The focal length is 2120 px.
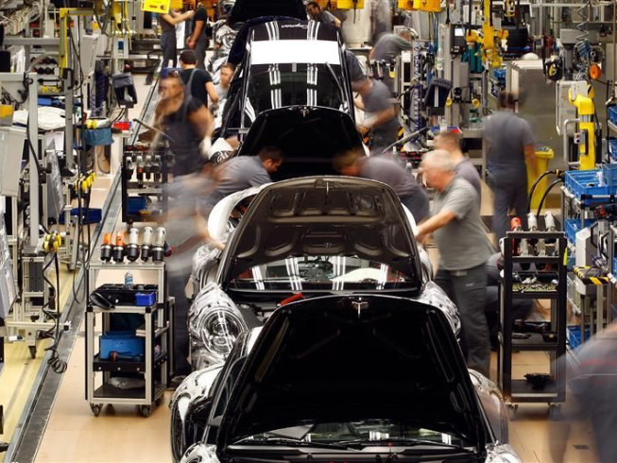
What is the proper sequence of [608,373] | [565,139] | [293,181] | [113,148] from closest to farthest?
[608,373]
[293,181]
[565,139]
[113,148]

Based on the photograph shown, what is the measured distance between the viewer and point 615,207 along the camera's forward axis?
13934 mm

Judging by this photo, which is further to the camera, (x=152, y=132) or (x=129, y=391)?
(x=152, y=132)

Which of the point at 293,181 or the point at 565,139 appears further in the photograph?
the point at 565,139

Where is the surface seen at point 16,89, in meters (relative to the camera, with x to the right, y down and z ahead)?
(-2.02, -0.98, 14.67)

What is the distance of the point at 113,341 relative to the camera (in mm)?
13633

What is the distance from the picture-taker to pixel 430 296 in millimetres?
12568

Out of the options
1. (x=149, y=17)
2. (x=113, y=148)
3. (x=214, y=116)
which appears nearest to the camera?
(x=214, y=116)

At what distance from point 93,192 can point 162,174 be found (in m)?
5.40

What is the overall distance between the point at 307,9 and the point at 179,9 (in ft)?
9.34

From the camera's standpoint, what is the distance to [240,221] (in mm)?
13307

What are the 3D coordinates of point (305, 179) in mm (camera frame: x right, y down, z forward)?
(-18, -336, 13591)

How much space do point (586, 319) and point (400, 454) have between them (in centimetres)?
694

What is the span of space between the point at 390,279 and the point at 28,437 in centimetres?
247

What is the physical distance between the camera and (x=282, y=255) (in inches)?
521

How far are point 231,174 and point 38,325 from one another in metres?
1.85

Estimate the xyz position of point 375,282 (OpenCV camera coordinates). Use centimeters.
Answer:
(41, 31, 1285)

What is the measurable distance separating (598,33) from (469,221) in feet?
15.2

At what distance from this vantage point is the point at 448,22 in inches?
995

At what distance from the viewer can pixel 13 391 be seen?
14570mm

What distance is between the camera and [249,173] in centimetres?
1555

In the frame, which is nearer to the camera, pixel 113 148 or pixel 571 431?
pixel 571 431

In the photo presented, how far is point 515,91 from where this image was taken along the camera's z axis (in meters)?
22.5
